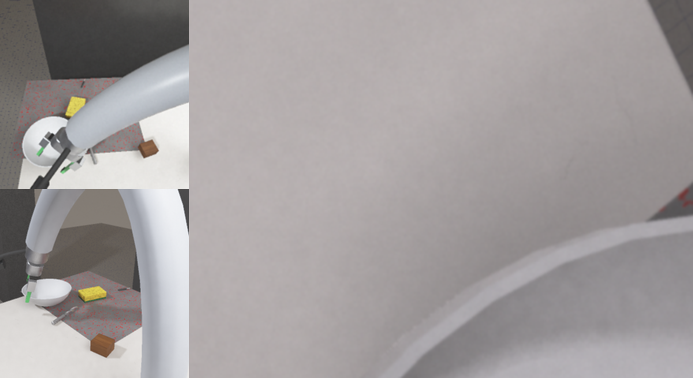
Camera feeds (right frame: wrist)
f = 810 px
Check whether the distance from the camera to the surface at (538, 205) is below 100 millimetres. Yes or no? no
Tell me the distance between the camera and the surface at (442, 194). I need it in millimetres. About 195 millimetres.
Which has the larger depth value, the surface at (216, 76) or the surface at (561, 336)? The surface at (561, 336) sits farther back.
Looking at this photo, what's the depth of the surface at (382, 193)? I need it in millimetres. It's 189 millimetres away.
